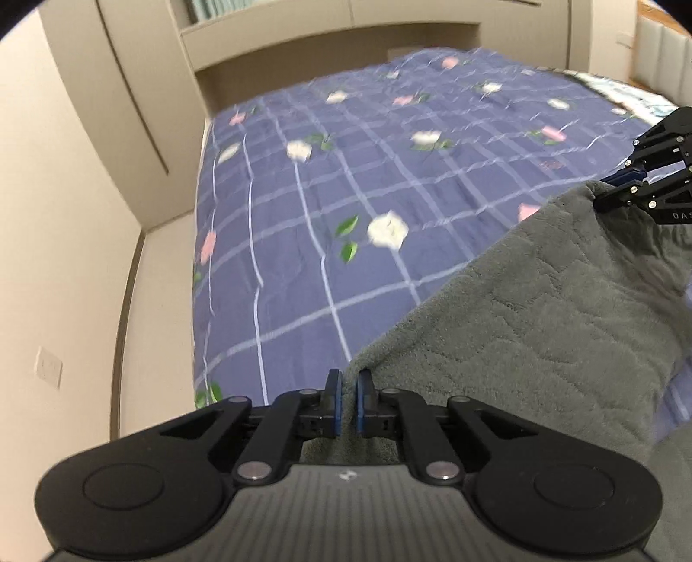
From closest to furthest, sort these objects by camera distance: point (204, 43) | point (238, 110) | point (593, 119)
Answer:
point (593, 119) → point (238, 110) → point (204, 43)

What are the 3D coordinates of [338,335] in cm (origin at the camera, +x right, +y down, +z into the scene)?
(-0.8, 2.7, 24.5)

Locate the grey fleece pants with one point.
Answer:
(532,329)

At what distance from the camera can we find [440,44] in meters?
1.202

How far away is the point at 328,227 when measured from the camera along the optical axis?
0.326 meters

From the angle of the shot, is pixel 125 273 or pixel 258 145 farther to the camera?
pixel 125 273

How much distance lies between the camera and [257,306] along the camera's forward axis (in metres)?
0.279

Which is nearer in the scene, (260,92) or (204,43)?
(204,43)

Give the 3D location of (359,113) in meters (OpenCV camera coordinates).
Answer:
(0.018, -0.344, 0.524)

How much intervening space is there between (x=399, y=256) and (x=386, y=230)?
38 millimetres

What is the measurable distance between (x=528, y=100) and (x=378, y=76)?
388 mm

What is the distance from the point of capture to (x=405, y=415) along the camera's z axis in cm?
8.6

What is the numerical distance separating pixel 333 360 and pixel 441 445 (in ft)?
0.548

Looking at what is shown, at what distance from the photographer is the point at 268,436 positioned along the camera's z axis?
0.072 metres

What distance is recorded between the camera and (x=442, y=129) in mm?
448

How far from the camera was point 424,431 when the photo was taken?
0.246 feet

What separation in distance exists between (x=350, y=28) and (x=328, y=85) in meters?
0.776

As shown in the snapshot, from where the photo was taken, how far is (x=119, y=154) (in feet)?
3.362
